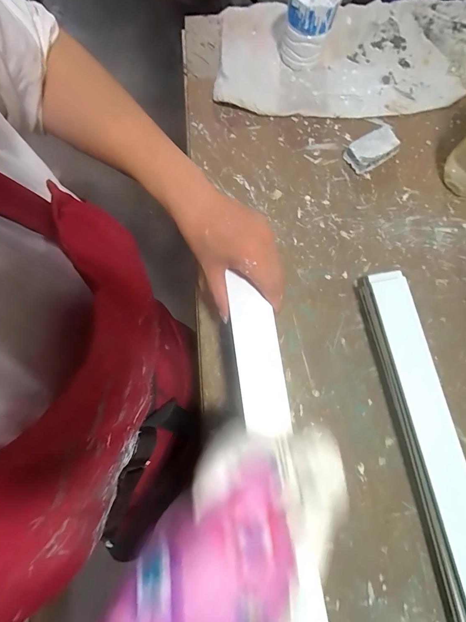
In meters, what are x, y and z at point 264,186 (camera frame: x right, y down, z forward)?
(0.043, -0.169, 0.439)

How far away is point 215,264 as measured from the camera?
0.30 metres

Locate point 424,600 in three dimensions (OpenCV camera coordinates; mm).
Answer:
(199, 298, 334)

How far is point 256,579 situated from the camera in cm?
18.6

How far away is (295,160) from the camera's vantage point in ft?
1.47

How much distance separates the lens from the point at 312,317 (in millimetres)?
397

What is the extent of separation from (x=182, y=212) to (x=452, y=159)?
38.5 cm

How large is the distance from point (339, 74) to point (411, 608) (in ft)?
2.20

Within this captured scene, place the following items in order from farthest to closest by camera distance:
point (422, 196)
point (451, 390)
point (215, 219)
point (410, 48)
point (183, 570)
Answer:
point (410, 48)
point (422, 196)
point (451, 390)
point (215, 219)
point (183, 570)

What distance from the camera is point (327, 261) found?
1.357 feet

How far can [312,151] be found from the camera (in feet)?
1.48

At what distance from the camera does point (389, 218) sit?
424 millimetres

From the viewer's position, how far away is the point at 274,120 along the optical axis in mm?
462

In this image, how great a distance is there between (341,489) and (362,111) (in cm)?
48.9

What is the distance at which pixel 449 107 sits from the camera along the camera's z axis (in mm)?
456

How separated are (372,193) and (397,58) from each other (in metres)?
0.24

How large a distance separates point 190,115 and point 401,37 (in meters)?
0.35

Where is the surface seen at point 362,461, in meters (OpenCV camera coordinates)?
(0.145, 0.168, 0.364)

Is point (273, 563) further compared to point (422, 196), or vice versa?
point (422, 196)

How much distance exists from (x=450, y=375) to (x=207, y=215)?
1.120 ft

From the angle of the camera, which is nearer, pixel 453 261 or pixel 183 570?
pixel 183 570

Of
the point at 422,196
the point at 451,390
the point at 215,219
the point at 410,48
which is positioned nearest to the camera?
the point at 215,219

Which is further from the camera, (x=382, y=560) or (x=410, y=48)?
(x=410, y=48)
